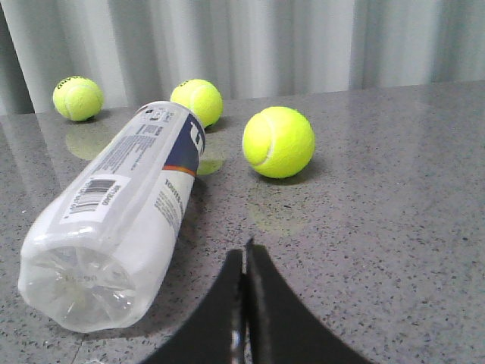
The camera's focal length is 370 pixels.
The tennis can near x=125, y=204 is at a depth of 19.6 cm.
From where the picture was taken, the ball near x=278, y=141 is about 31.9 cm away.
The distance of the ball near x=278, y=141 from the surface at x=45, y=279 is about 20.2 cm.
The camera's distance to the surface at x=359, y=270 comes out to 23.4 cm.
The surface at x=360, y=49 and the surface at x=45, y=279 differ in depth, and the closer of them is the surface at x=45, y=279.
